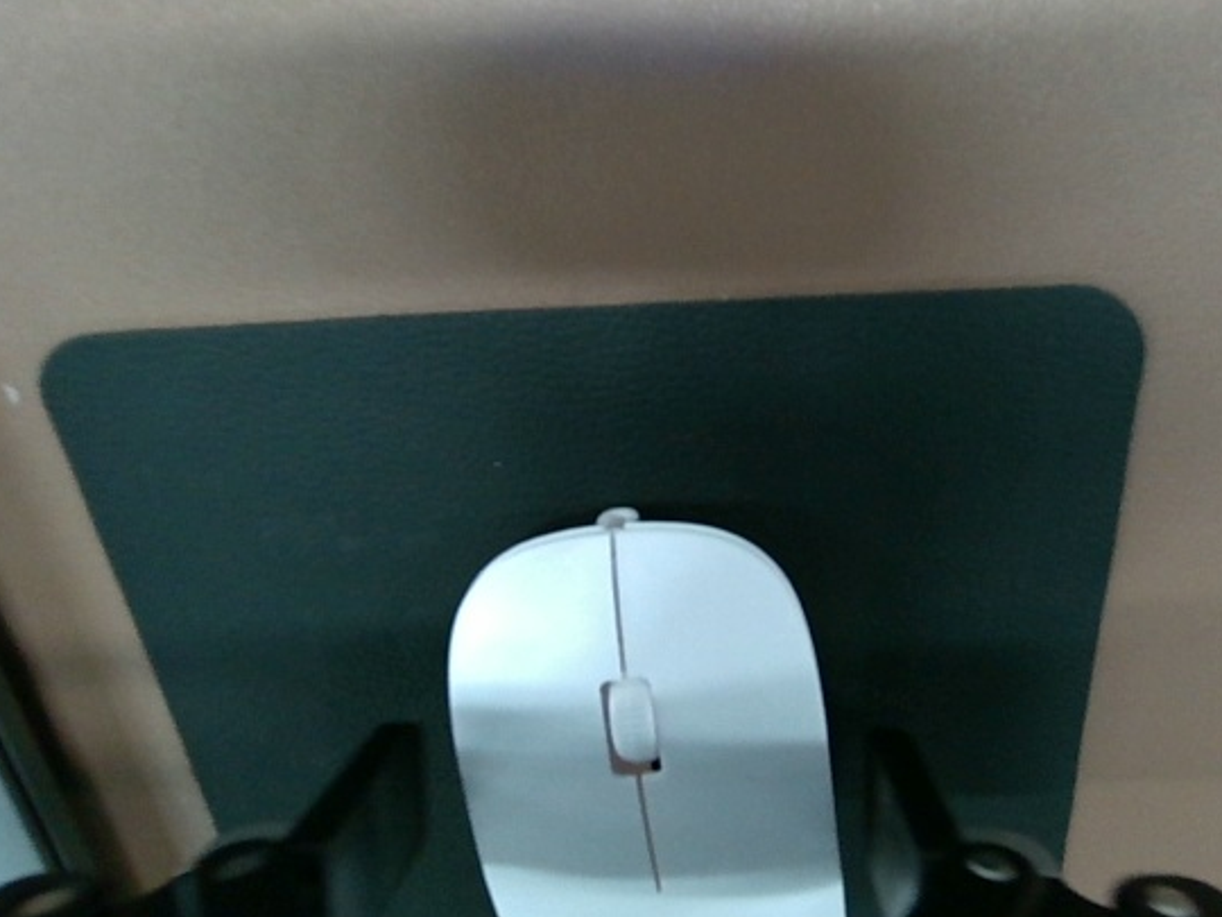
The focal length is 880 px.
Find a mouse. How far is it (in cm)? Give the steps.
Location: (634, 689)
Edge pixels: (456, 760), (825, 723)
Size in the image = √((825 - 456)² + (760 - 723)²) = 371 px
Physical size ≈ 5.8 cm
Depth = focal length · physical size / size in the image = 880 · 5.8 / 371 = 13.8 cm
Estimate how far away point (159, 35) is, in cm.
11.3
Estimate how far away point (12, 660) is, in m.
0.152
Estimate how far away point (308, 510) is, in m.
0.141
